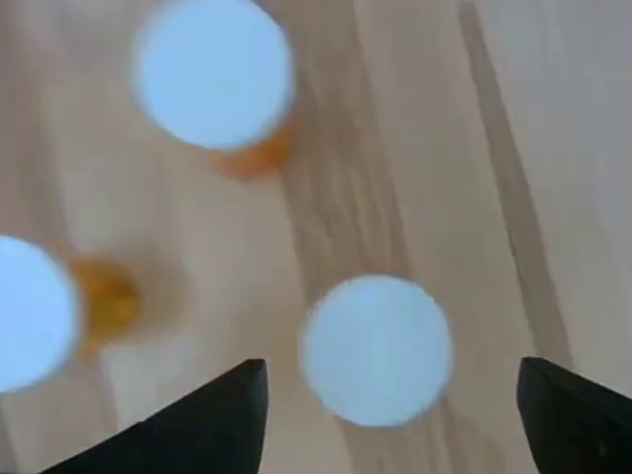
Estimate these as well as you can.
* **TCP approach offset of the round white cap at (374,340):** 4.2 cm
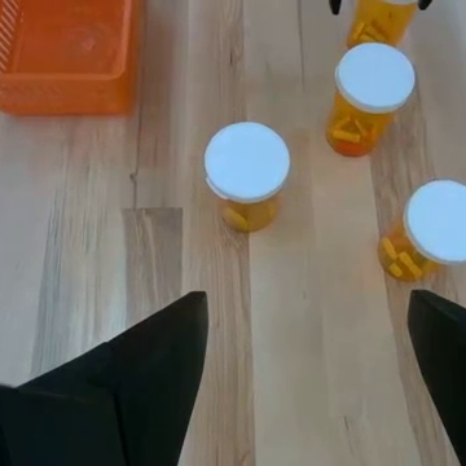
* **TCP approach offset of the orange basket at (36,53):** 24.0 cm
